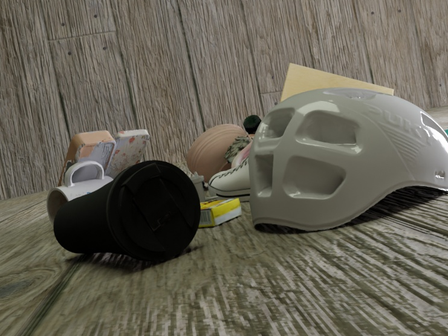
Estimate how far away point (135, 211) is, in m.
0.60
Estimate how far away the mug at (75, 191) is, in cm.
97.7
